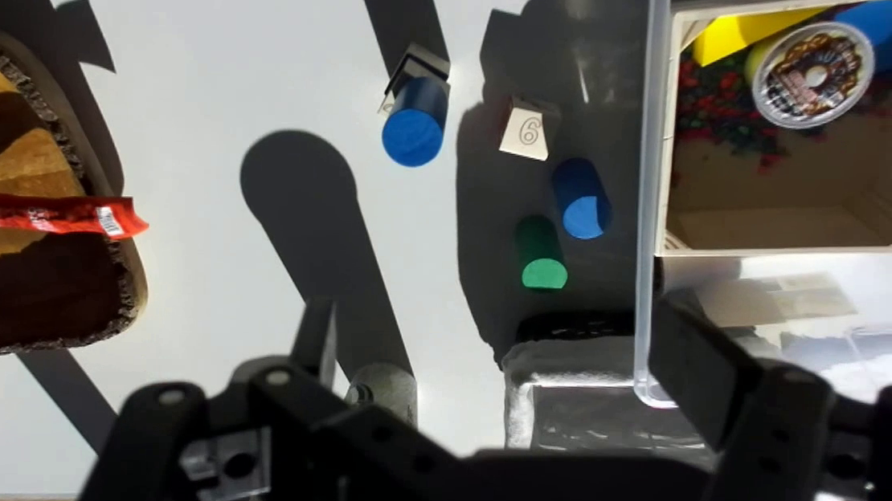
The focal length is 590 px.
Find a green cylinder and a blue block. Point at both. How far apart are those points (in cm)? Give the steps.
Green cylinder: at (540, 253), depth ≈ 37.9 cm
Blue block: at (583, 203), depth ≈ 34.8 cm
Offset across the image ≈ 3.3 cm
Depth offset = 37.9 − 34.8 = 3.1 cm
Distance = √(offset across the image² + depth offset²) = √(3.3² + 3.1²) = 4.5 cm
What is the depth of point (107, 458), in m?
0.09
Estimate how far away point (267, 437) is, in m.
0.11
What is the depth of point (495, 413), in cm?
53.1
